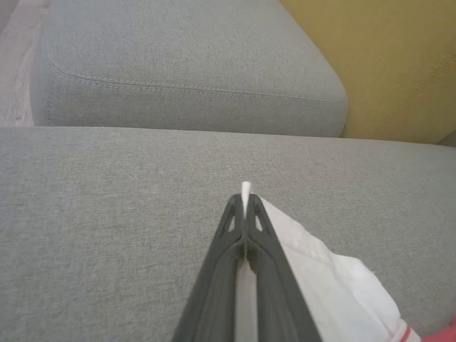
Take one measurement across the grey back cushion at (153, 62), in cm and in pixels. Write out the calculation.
Physical size: about 50.9 cm
Opposite edges: (35, 58), (332, 69)
Size in pixels = sqrt((332 - 35)^2 + (69 - 58)^2) = 297 px
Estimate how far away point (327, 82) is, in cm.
45.2
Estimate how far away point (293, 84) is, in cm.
40.5
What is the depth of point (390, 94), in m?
0.46
